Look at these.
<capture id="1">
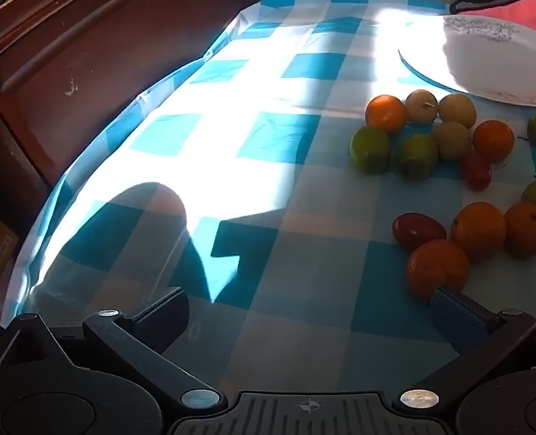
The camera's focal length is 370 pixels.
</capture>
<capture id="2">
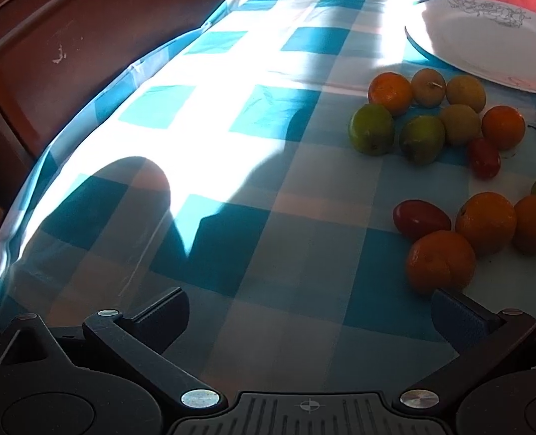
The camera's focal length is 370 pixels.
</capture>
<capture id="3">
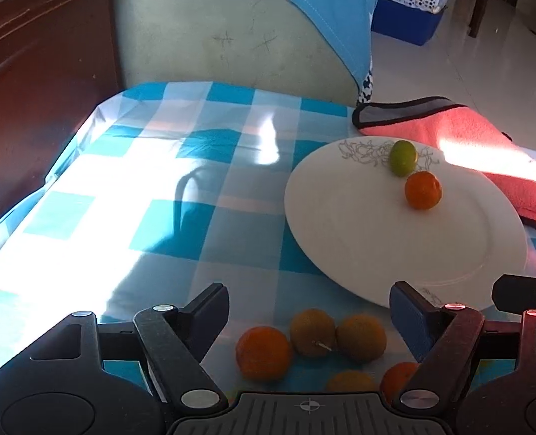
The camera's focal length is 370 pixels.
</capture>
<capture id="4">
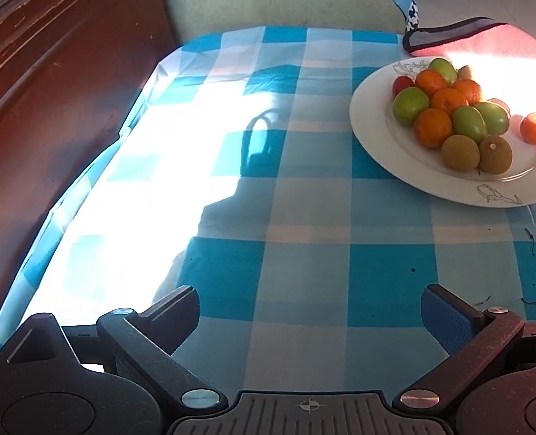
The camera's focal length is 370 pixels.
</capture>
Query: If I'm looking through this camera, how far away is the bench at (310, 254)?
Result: 24.3 cm.
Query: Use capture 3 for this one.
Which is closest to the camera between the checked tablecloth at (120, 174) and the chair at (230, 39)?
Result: The checked tablecloth.
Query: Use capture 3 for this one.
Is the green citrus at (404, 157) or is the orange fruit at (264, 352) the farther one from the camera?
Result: The green citrus.
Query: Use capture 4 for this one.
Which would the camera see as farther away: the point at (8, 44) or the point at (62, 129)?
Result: The point at (62, 129).
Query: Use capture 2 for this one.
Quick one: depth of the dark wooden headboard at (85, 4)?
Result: 25.3 cm.
